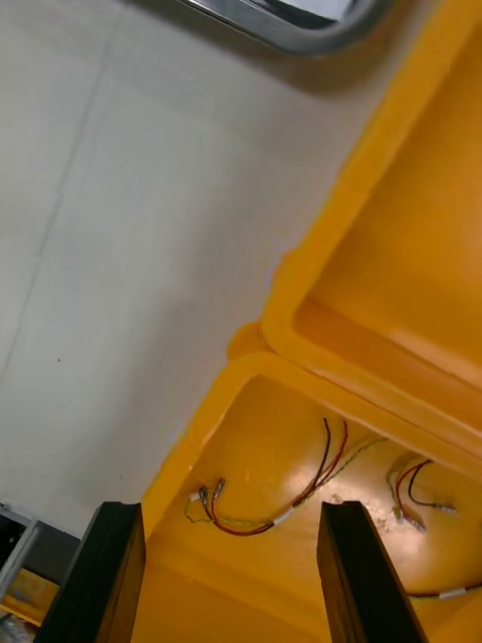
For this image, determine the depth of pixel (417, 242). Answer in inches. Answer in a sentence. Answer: The distance between the camera and pixel (417, 242) comes out to 9.8 inches.
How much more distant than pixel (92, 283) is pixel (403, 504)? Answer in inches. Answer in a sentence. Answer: Behind pixel (92, 283), at a greater camera distance, sits pixel (403, 504), by 1.8 inches.
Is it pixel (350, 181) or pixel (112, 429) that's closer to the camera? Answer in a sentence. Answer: Between pixel (350, 181) and pixel (112, 429), the one that comes first in depth is pixel (350, 181).
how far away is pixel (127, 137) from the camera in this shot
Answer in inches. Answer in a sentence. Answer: Pixel (127, 137) lies at roughly 9.5 inches from the camera.
